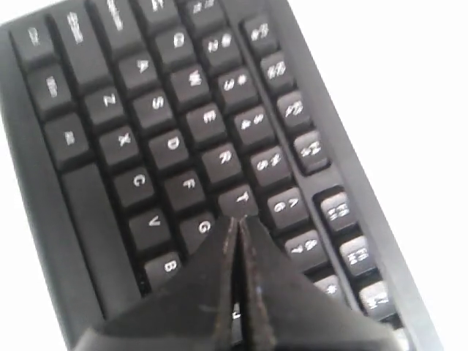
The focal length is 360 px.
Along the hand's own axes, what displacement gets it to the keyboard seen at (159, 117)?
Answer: Left by 32 mm, up by 38 mm and forward by 49 mm
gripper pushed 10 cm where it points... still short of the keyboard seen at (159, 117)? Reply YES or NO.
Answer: NO
